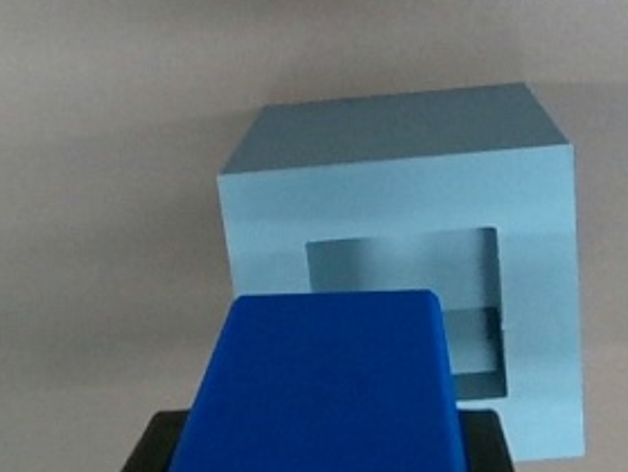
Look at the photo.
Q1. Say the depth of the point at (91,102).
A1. 30.0 cm.

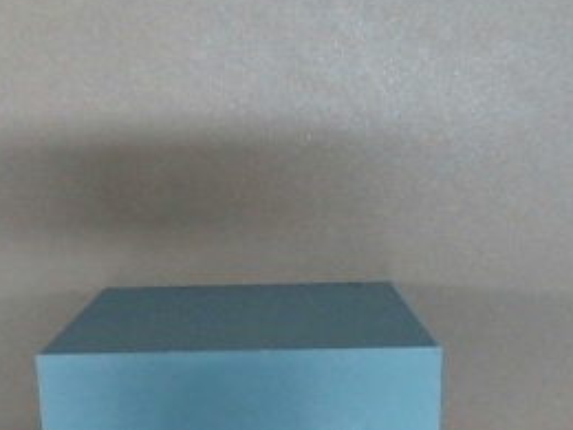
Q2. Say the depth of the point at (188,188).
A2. 26.1 cm.

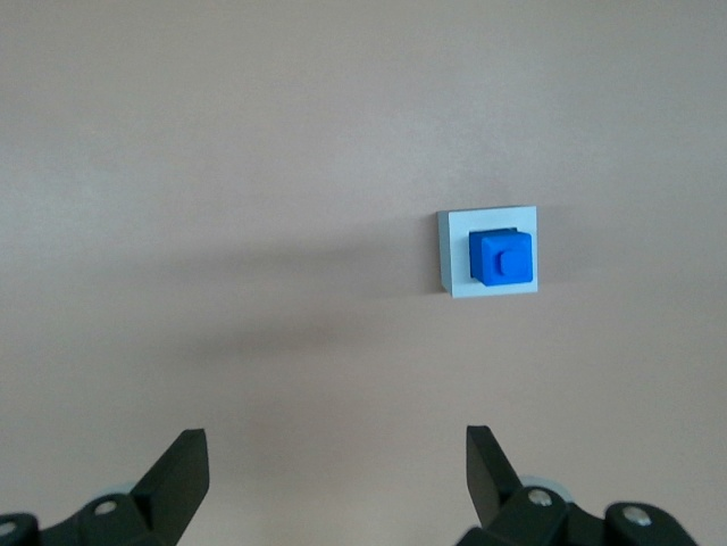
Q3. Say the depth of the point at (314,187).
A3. 52.5 cm.

